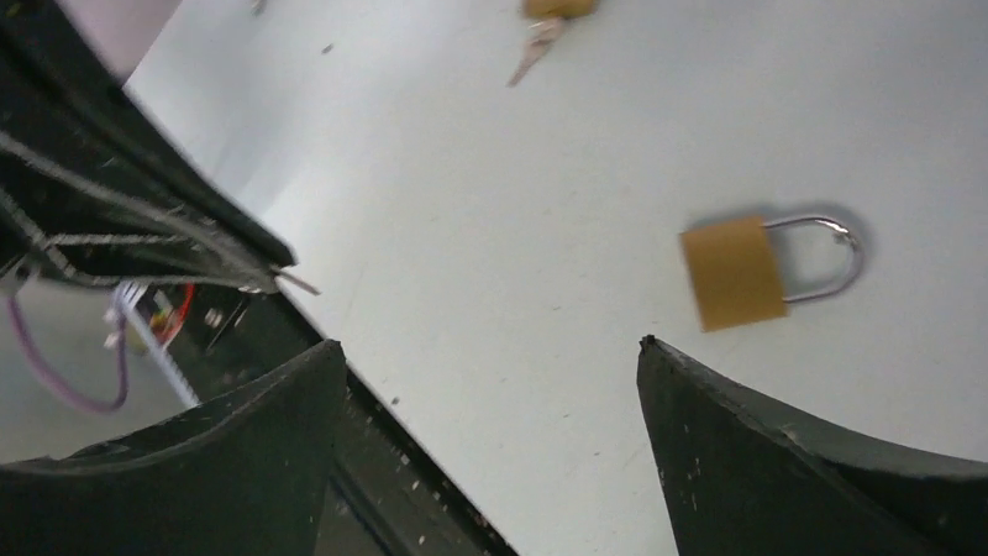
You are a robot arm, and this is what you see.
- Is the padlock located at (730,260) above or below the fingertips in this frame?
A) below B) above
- B)
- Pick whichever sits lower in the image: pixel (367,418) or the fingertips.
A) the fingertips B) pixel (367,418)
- B)
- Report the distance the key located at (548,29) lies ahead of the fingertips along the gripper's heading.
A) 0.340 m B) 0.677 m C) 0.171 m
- A)
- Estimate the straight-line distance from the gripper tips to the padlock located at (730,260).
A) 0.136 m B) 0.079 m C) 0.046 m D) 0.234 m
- D)
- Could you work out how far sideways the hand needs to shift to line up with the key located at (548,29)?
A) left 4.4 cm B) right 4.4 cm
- B)
